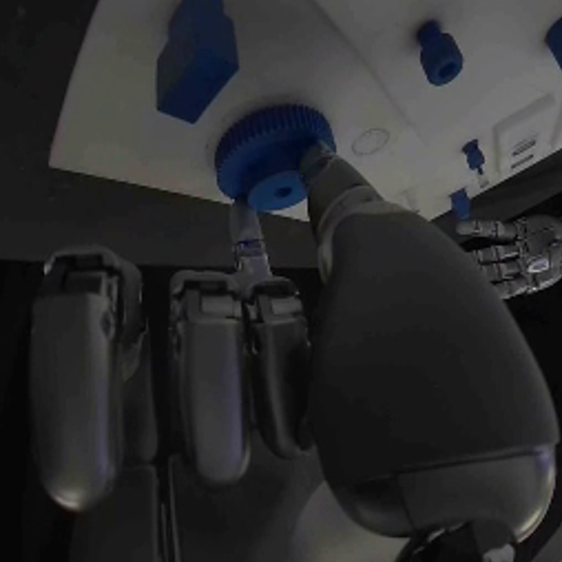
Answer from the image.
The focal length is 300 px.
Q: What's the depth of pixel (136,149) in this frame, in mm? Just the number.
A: 119
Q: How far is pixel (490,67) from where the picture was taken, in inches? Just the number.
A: 3.7
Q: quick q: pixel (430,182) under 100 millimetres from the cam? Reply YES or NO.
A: NO
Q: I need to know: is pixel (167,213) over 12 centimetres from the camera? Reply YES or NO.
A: YES
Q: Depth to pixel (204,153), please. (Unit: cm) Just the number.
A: 13.6
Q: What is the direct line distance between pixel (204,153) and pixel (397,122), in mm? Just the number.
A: 104
